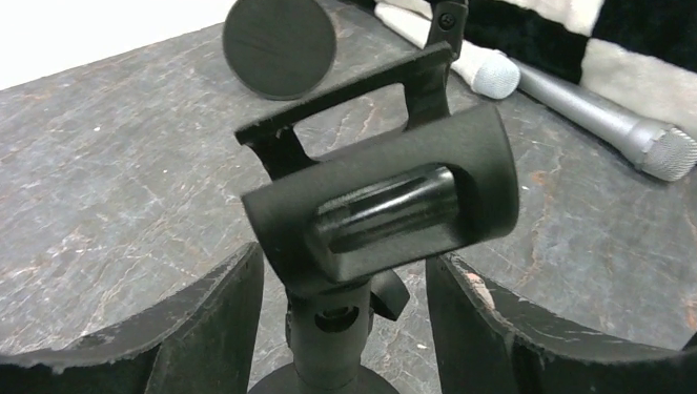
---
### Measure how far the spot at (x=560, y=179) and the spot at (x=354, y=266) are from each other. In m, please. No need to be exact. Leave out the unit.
0.39

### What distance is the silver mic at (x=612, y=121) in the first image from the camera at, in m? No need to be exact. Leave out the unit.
0.44

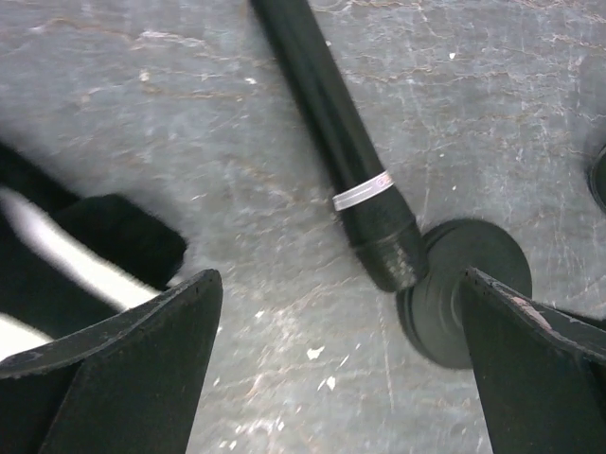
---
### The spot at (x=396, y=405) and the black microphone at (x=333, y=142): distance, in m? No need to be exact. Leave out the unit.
0.19

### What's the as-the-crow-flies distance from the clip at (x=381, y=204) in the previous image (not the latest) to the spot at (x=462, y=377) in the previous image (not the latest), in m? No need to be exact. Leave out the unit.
0.05

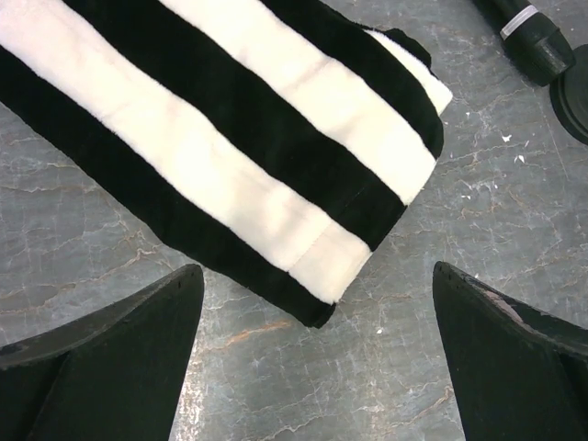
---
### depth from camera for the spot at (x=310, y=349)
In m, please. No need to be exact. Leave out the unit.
0.33

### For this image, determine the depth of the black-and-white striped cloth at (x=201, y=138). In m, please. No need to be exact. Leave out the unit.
0.32

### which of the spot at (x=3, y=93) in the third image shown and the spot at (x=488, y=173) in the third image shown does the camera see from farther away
spot at (x=488, y=173) in the third image shown

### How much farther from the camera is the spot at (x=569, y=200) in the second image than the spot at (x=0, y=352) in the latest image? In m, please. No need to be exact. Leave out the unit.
0.24

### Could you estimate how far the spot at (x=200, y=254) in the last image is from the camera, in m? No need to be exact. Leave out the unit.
0.32

